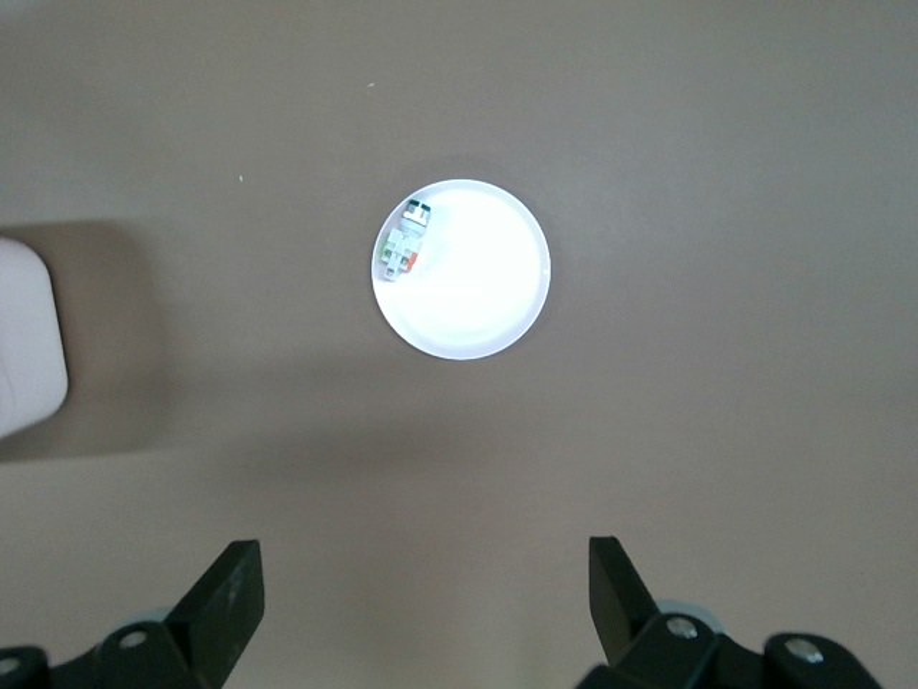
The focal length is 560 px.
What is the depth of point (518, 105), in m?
0.569
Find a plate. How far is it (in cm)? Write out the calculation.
Position in the image: (474, 293)
Endpoints: (420, 189), (501, 349)
Span in the image = sqrt((501 - 420)^2 + (349 - 189)^2) = 179 px
Physical span: about 18.6 cm
Depth = focal length * physical span / span in the image = 560 * 18.6 / 179 = 58.2 cm
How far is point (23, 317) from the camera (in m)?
0.540
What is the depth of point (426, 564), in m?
0.631
